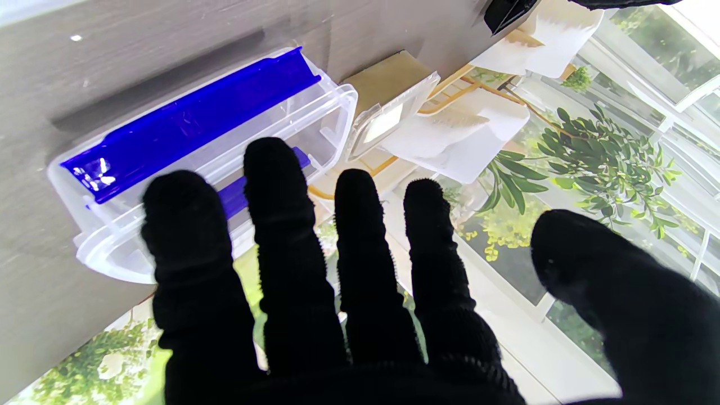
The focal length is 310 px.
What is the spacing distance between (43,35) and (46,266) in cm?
20.5

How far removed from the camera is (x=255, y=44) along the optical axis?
217 millimetres

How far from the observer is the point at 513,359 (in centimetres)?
46.3

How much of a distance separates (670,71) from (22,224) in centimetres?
138.0

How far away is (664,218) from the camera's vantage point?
0.627 meters

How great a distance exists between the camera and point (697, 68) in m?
0.856

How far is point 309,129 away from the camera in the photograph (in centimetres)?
33.3

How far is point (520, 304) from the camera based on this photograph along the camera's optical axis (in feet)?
1.623

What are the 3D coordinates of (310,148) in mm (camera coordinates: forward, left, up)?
(340, 63, 57)

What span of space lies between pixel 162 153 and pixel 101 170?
0.030 m

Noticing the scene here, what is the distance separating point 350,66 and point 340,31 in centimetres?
6.4

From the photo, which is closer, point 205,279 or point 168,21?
point 205,279

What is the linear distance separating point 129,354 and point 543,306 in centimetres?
63.8

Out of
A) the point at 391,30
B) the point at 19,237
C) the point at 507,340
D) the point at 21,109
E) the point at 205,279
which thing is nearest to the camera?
the point at 205,279

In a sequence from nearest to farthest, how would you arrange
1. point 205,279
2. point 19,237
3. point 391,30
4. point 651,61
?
point 205,279, point 19,237, point 391,30, point 651,61

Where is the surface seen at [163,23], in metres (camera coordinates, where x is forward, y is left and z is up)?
(0.160, 0.107, 0.093)

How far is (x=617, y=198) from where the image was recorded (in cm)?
63.1

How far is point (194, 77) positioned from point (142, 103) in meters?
0.035

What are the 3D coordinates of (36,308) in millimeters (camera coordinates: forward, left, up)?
(274, 302, -99)

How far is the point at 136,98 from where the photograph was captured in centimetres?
18.2

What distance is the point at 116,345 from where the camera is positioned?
0.440m

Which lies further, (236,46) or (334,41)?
(334,41)

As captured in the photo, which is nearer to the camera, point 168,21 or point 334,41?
point 168,21
